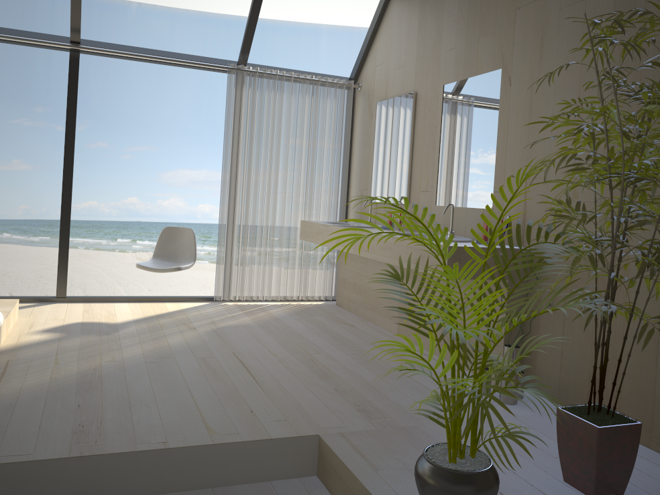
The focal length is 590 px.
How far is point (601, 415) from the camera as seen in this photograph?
2.18m

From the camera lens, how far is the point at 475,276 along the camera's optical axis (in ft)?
10.5

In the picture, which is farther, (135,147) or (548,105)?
(135,147)

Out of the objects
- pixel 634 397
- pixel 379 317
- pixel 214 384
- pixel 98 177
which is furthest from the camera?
pixel 98 177

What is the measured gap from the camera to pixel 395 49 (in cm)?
487

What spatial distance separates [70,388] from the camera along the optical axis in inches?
113

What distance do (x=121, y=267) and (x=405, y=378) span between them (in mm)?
12714

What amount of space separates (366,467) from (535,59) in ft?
7.79

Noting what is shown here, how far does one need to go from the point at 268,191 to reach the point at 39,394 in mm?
2904

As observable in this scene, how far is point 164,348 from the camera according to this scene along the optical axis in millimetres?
3692

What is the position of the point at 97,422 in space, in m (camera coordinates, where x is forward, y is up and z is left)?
(2.50, -0.72, 0.96)

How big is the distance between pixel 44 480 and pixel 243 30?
14.4 meters

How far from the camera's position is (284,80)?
206 inches

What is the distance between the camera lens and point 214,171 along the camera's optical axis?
1516 centimetres

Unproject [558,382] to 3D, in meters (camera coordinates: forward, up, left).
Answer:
(3.12, -0.69, -1.18)

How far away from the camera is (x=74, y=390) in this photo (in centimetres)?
286

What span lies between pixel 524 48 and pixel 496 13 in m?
0.41

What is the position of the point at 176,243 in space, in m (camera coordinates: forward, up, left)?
(4.87, 0.04, 1.26)

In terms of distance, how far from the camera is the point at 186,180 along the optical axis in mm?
15019

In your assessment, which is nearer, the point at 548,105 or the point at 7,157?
the point at 548,105

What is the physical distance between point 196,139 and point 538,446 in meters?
13.6

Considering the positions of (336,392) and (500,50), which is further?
(500,50)

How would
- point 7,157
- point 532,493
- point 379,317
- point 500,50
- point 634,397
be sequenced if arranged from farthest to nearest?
point 7,157
point 379,317
point 500,50
point 634,397
point 532,493
